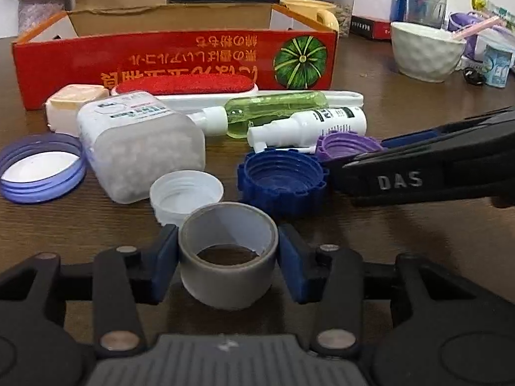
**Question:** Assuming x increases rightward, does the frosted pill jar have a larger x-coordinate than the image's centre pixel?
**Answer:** No.

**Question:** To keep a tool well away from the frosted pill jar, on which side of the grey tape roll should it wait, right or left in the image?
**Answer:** Right.

